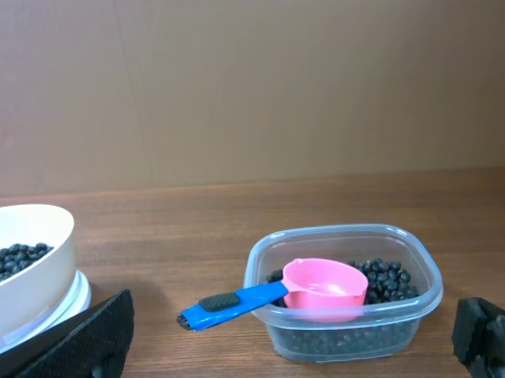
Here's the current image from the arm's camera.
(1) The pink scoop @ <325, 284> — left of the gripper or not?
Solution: nope
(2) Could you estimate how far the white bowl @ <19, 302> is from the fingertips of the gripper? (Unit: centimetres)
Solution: 29.0
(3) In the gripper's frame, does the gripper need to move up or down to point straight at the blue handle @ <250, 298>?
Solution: down
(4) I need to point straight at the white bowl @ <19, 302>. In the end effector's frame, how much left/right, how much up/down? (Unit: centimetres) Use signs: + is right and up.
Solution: [-22.5, -12.4]
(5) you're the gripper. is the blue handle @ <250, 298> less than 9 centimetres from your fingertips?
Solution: nope
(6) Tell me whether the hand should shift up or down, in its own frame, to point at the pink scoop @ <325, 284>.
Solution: down
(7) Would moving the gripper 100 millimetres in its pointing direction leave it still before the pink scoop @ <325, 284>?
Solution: yep
